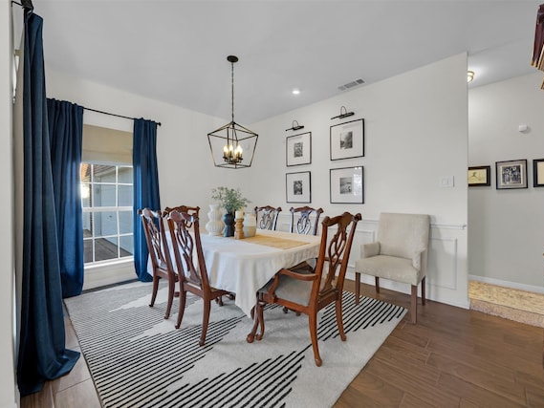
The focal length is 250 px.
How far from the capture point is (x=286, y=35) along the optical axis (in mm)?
2374

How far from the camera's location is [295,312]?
2.49 meters

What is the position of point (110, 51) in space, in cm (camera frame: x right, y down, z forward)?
(-169, -161, 269)

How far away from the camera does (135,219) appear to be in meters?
3.67

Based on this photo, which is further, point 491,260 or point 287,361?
point 491,260

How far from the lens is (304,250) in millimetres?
2073

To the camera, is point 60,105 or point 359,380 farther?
point 60,105

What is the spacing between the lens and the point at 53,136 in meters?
3.00

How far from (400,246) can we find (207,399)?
95.1 inches

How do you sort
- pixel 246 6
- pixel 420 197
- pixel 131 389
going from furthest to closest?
1. pixel 420 197
2. pixel 246 6
3. pixel 131 389

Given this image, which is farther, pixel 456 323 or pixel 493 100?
pixel 493 100

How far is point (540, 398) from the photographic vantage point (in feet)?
4.54

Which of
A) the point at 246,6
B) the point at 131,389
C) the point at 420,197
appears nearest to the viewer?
the point at 131,389

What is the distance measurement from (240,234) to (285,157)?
2.37 m

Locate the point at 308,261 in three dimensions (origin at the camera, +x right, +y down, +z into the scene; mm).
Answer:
(366, 565, 2429)

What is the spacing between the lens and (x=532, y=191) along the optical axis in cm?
294

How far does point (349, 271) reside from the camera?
3.61 metres

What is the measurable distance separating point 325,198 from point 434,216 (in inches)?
60.1

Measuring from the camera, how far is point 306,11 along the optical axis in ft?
6.77

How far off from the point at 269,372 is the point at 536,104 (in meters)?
4.16

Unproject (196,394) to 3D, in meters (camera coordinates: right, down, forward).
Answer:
(-0.45, 1.15, 1.52)

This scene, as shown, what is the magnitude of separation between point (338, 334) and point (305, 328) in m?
0.29

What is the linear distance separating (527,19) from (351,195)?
92.3 inches
